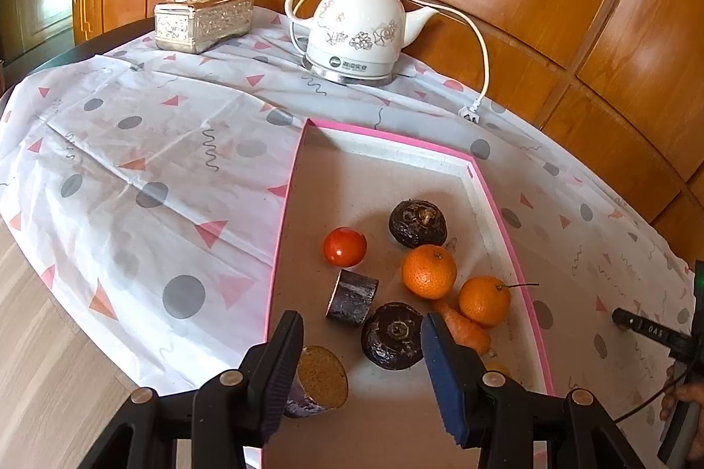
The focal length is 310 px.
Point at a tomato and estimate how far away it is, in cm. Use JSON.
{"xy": [344, 247], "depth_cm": 20.8}
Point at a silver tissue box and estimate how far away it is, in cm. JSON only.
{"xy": [204, 18], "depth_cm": 37.2}
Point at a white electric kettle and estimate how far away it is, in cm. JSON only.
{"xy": [356, 31], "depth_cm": 36.9}
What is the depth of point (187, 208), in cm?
21.8
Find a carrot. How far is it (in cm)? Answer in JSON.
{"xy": [467, 332], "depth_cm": 19.5}
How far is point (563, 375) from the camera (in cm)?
21.5
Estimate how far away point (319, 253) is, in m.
0.225
